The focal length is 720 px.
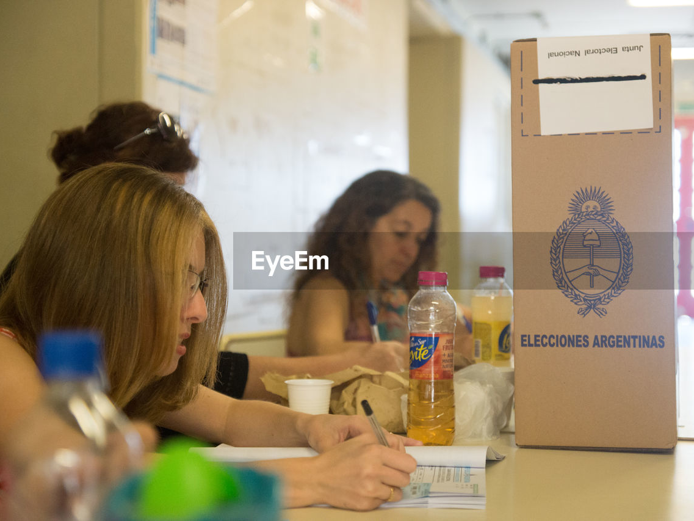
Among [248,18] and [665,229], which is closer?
[665,229]

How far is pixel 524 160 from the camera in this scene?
1.04 m

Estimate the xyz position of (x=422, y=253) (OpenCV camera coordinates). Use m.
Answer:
(0.26, -0.03, 2.52)

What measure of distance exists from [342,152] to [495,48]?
340cm

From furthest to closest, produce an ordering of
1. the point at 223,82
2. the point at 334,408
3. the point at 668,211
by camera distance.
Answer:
the point at 223,82 → the point at 334,408 → the point at 668,211

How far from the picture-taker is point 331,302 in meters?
2.17

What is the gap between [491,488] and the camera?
0.84 m

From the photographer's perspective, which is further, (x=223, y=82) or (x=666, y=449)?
(x=223, y=82)

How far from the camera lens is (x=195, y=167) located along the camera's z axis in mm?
1649

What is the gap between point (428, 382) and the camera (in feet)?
3.38

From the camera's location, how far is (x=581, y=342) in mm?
1020

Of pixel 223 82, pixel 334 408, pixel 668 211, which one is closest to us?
pixel 668 211

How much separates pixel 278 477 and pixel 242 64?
7.13 ft

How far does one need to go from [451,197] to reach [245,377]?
3946mm

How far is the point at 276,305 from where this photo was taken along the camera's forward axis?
2732 mm

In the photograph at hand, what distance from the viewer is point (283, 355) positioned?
230cm

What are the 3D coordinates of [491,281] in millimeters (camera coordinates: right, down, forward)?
(337, 48, 1689)

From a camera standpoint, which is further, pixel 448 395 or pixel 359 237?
pixel 359 237

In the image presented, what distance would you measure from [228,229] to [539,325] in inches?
59.4

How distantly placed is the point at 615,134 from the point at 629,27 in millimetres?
4873

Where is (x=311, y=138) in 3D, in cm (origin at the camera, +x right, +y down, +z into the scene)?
(-15, -50, 297)

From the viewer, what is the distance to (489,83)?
19.7 ft

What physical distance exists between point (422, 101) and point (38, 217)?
15.3 feet
